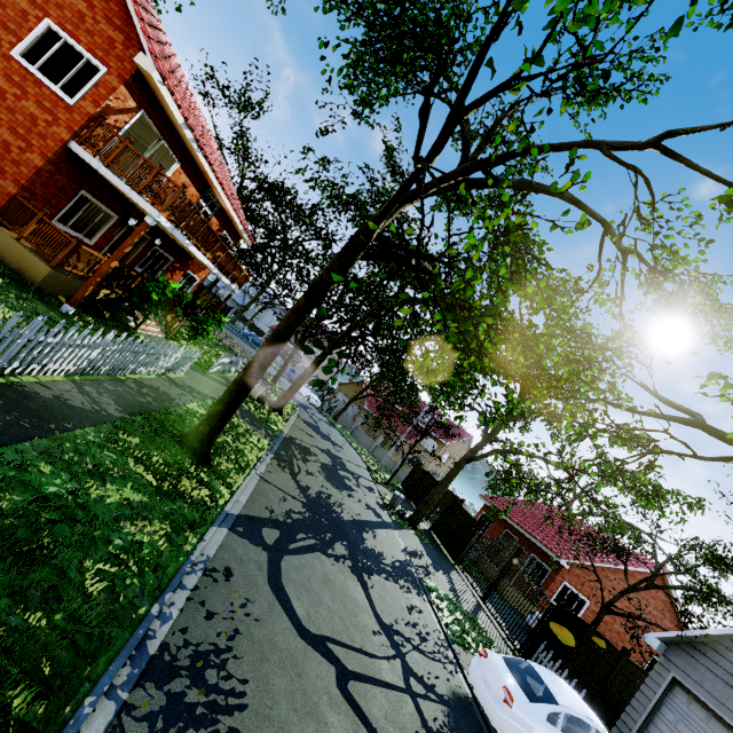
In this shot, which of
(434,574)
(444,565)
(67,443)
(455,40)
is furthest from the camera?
(444,565)

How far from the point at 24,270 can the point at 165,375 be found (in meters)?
4.42

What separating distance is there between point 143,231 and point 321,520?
9.85 metres

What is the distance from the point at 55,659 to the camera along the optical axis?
3258 mm

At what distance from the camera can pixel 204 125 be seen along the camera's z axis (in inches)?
682

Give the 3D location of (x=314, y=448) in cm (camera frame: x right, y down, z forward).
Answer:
(-285, 448, 2005)

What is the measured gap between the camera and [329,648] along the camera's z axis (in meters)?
6.11

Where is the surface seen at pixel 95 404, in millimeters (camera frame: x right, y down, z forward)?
(-5370, 761, 7266)

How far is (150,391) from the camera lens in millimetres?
9945

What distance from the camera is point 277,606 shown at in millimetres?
6113

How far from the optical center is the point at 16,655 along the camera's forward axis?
2967mm

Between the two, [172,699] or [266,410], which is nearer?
[172,699]

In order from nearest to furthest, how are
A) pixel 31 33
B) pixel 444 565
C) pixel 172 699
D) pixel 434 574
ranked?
pixel 172 699, pixel 31 33, pixel 434 574, pixel 444 565

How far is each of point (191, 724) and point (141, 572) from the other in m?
1.86

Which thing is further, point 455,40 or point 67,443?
point 455,40

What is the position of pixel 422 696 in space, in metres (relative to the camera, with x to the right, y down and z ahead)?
(1.04, 6.16, 6.84)

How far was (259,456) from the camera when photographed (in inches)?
482

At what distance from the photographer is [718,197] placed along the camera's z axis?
4.01 m

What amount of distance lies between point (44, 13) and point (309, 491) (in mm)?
15728

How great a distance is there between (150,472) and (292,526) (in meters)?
3.94

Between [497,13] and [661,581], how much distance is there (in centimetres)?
2772

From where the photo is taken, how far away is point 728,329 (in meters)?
11.1

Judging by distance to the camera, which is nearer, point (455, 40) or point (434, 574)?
point (455, 40)
